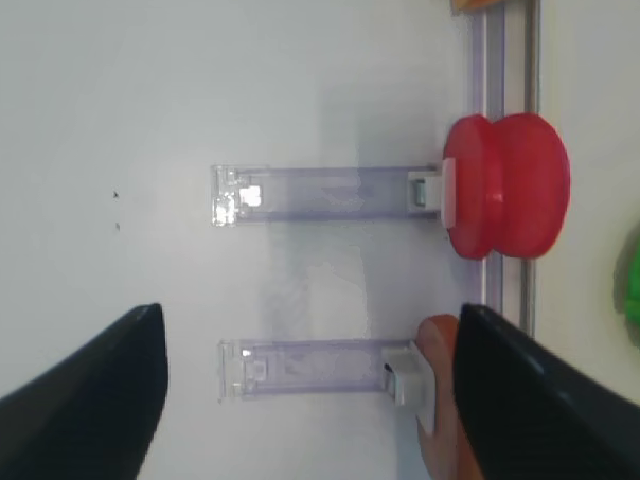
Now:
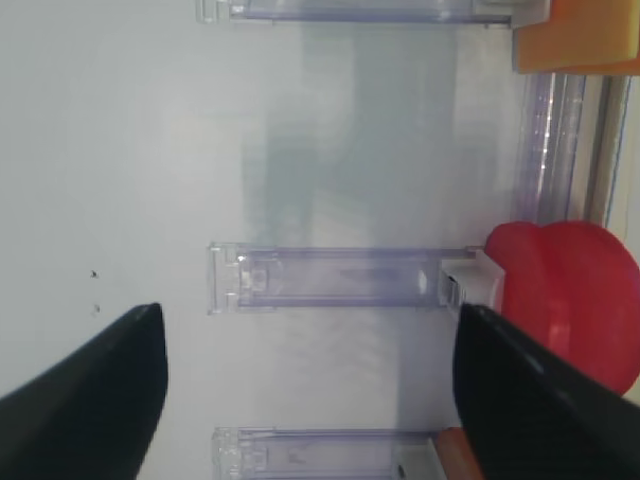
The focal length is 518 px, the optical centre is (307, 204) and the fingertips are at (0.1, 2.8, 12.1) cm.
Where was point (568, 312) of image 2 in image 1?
[506, 182]
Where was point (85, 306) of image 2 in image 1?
[107, 224]
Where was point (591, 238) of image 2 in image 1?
[527, 125]
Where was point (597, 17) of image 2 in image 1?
out of view
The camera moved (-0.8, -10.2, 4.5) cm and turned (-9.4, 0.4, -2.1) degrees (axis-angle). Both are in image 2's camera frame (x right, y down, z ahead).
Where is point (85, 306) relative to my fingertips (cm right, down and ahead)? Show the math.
In image 1: (107, 224)
Lens distortion: small
Without the rotation = (107, 224) rotated by (9.4, -0.4, 2.1) degrees = (102, 131)
Parallax in y = 131 − 306 = -175 px
Pixels from centre = 131 − 204 = -73 px
Depth = (focal length × move down − pixels from centre × move ahead) / parallax = (518 × (-10.2) − (-73) × 4.5) / (-175) = (-5283.6 − (-328.5)) / (-175) = -4955.1 / (-175) = 28.3 cm
Right of the camera = (x − centre x) × depth / focal length = (85 − 307) × 28.3 / 518 = -12.1 cm
Down from the camera = (y − centre y) × depth / focal length = (306 − 204) × 28.3 / 518 = 5.6 cm
Offset = (right, down, depth) − fingertips = (-12.1, 5.6, 28.3) − (0.1, 2.8, 12.1) = (-12.2, 2.8, 16.2) cm
Between the fingers? no
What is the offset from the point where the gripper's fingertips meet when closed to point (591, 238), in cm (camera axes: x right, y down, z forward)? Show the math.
In image 1: (527, 125)
Lens distortion: small
Without the rotation = (527, 125) rotated by (9.4, -0.4, 2.1) degrees = (536, 44)
Parallax in y = 44 − 238 = -194 px
Pixels from centre = 44 − 204 = -160 px
Depth = (focal length × move down − pixels from centre × move ahead) / parallax = (518 × (-10.2) − (-160) × 4.5) / (-194) = (-5283.6 − (-720)) / (-194) = -4563.6 / (-194) = 23.5 cm
Right of the camera = (x − centre x) × depth / focal length = (591 − 307) × 23.5 / 518 = 12.9 cm
Down from the camera = (y − centre y) × depth / focal length = (238 − 204) × 23.5 / 518 = 1.5 cm
Offset = (right, down, depth) − fingertips = (12.9, 1.5, 23.5) − (0.1, 2.8, 12.1) = (12.8, -1.3, 11.4) cm
Between the fingers? no
